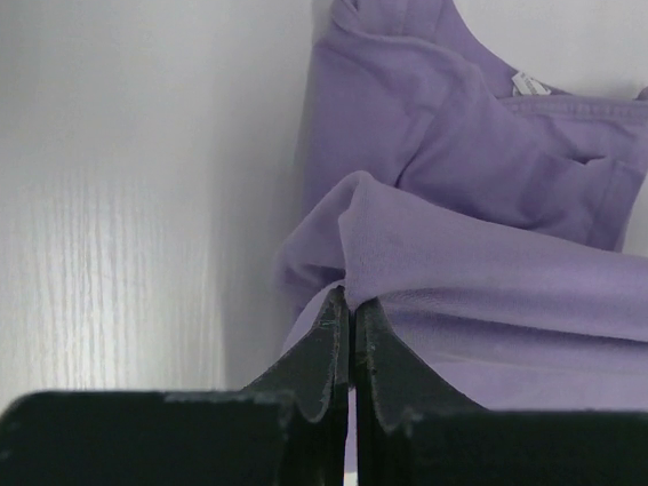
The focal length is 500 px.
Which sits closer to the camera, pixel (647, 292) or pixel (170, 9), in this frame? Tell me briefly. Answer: In the comparison between pixel (647, 292) and pixel (170, 9), the closer to the camera is pixel (647, 292).
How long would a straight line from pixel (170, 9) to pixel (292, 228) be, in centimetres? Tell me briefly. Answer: Measured in 3D, the distance from pixel (170, 9) to pixel (292, 228) is 12 centimetres.
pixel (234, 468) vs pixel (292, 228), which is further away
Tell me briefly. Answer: As for pixel (234, 468) and pixel (292, 228), the farther away is pixel (292, 228).
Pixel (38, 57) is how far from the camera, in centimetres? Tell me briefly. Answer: From the lens, pixel (38, 57) is about 24 centimetres away.
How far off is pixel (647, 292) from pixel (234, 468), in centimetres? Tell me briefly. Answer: The vector from pixel (234, 468) to pixel (647, 292) has a length of 21 centimetres.
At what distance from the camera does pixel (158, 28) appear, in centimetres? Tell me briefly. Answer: The z-distance from the camera to pixel (158, 28) is 25 centimetres.
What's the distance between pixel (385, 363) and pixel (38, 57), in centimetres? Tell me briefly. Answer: The distance separating pixel (385, 363) and pixel (38, 57) is roughly 23 centimetres.
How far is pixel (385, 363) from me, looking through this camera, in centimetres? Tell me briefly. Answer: From the viewpoint of this photo, pixel (385, 363) is 9 centimetres away.
